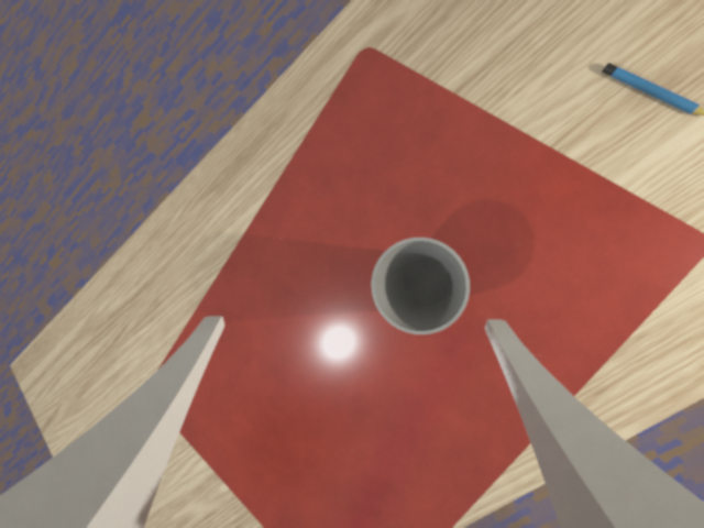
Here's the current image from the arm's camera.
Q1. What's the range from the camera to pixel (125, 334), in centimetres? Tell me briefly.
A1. The camera is 54.2 centimetres from pixel (125, 334).

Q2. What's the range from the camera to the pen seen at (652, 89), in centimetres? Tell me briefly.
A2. The camera is 33.0 centimetres from the pen seen at (652, 89).

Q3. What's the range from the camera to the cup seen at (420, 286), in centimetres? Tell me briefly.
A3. The camera is 39.9 centimetres from the cup seen at (420, 286).

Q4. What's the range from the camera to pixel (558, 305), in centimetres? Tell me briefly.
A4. The camera is 36.0 centimetres from pixel (558, 305).

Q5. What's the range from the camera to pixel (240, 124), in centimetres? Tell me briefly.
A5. The camera is 48.2 centimetres from pixel (240, 124).

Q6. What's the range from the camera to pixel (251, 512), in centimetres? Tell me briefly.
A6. The camera is 46.9 centimetres from pixel (251, 512).

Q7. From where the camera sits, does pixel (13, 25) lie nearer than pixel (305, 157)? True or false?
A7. False

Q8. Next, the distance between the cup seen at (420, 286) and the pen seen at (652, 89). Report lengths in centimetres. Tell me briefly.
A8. 30.2 centimetres

